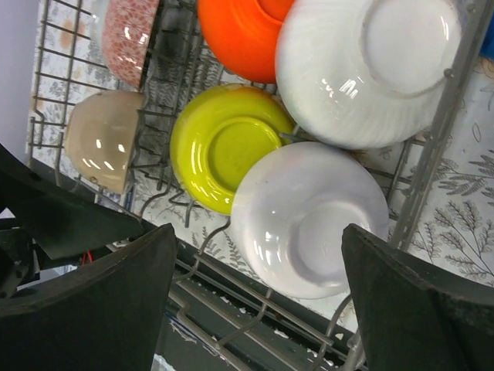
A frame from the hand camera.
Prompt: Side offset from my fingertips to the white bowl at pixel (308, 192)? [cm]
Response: right: 3

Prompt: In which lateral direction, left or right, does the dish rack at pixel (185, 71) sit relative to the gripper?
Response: left

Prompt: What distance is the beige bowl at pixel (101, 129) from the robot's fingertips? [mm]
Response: 253

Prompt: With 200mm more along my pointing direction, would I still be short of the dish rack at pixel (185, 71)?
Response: Yes.

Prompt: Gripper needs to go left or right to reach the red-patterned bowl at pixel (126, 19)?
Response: left

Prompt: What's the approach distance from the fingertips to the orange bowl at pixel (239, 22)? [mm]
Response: 146

